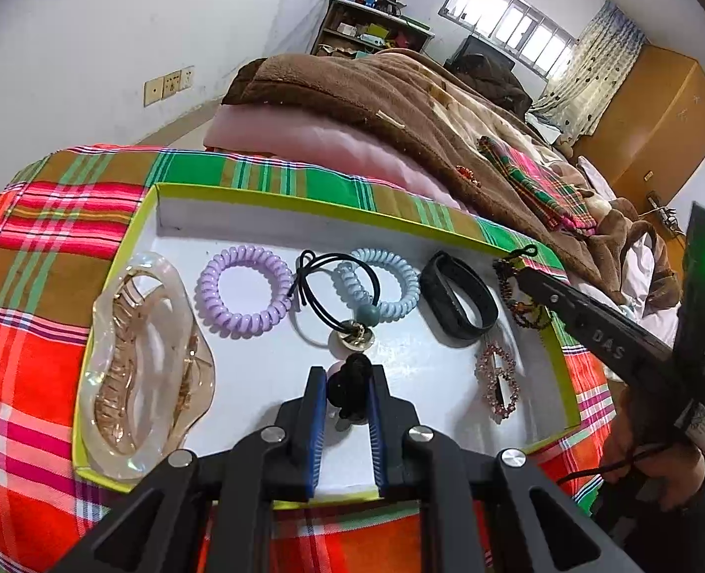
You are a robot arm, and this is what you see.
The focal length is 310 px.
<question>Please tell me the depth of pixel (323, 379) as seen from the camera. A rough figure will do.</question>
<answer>4 inches</answer>
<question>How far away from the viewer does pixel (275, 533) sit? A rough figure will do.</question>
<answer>4 inches</answer>
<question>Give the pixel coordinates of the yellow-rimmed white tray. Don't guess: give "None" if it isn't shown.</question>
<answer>(270, 203)</answer>
